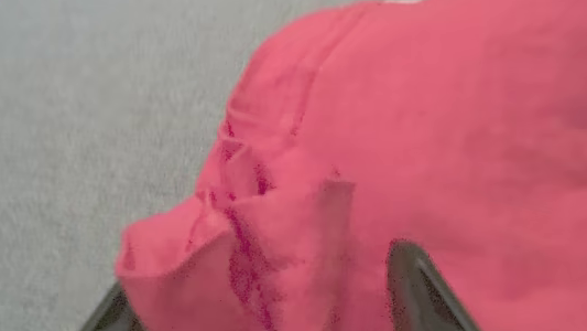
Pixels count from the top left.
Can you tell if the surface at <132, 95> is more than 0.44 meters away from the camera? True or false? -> False.
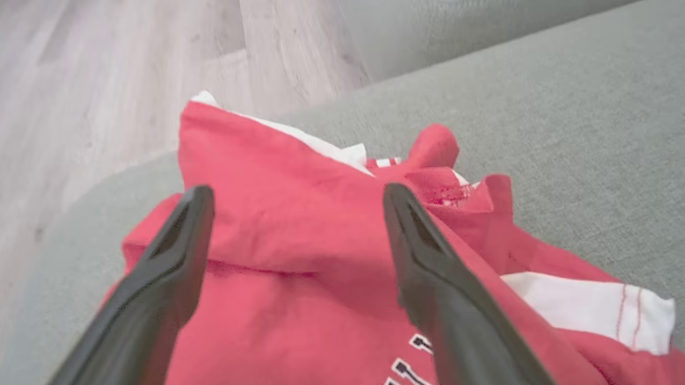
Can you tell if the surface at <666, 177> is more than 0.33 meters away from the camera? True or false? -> False.
